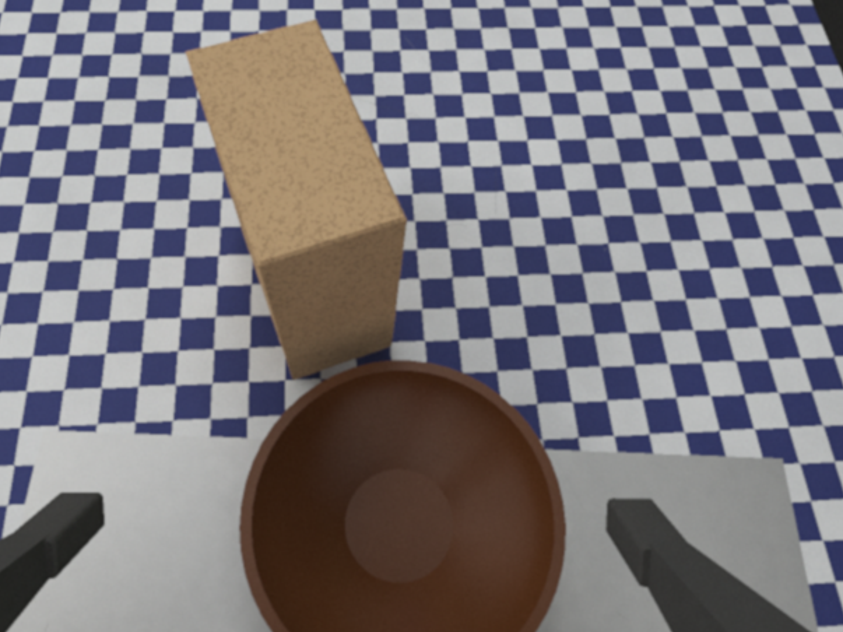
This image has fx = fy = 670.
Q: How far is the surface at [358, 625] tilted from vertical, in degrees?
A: 47 deg
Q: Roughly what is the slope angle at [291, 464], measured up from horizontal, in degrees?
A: 47 deg
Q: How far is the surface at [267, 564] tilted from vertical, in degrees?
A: 36 deg
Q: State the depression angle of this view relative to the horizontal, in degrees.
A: 67 deg
